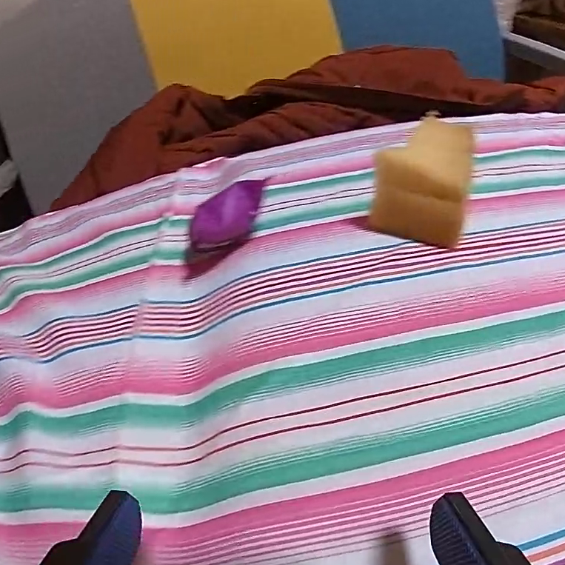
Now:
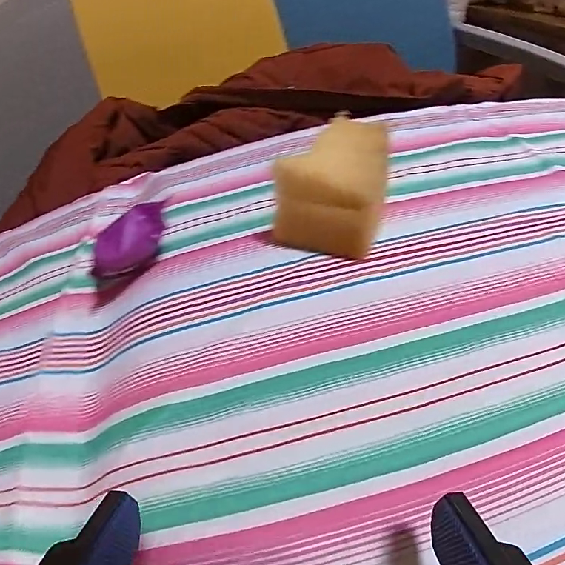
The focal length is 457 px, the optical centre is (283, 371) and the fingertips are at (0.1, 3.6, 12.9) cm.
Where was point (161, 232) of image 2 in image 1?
[256, 211]
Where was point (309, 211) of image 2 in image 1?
[408, 200]
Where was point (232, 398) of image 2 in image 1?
[345, 365]
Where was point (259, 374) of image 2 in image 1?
[367, 344]
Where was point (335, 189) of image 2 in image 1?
[432, 181]
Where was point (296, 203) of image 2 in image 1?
[396, 191]
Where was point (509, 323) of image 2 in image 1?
out of view
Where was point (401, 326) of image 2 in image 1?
[491, 310]
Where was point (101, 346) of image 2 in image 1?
[199, 314]
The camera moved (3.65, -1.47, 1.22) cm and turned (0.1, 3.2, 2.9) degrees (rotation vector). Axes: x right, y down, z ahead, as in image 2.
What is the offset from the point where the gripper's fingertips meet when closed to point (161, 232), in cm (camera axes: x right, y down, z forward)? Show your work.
Same point in image 1: (256, 211)
Lens distortion: too large to triangulate
Estimated depth ≈ 25.0 cm
Right of the camera ≈ -7.1 cm
Down from the camera ≈ -8.1 cm
From the fingertips = (right, down, depth) - fingertips = (-7.1, -8.1, 25.0) - (0.1, 3.6, 12.9) = (-7.2, -11.7, 12.1) cm
Between the fingers? no
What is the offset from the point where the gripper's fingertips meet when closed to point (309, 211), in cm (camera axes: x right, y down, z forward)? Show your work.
Same point in image 1: (408, 200)
Lens distortion: too large to triangulate
Estimated depth ≈ 22.5 cm
Right of the camera ≈ 1.3 cm
Down from the camera ≈ -8.3 cm
From the fingertips = (right, down, depth) - fingertips = (1.3, -8.3, 22.5) - (0.1, 3.6, 12.9) = (1.2, -11.9, 9.6) cm
Between the fingers? no
